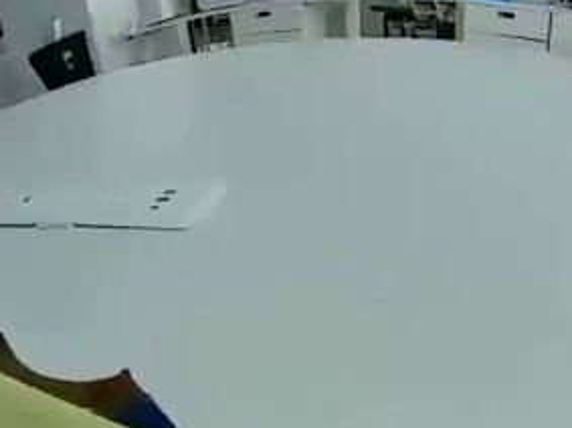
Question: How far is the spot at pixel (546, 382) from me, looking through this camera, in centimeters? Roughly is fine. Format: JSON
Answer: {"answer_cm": 13}

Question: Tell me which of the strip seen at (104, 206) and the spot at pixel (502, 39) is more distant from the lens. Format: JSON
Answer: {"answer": "spot at pixel (502, 39)"}

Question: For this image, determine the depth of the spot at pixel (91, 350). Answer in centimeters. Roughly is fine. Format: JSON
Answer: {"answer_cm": 20}

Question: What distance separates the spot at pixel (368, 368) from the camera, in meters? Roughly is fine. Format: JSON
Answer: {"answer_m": 0.16}

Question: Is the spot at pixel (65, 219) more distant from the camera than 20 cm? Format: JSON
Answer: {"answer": true}

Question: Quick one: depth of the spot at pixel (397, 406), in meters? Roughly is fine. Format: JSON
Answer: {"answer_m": 0.14}

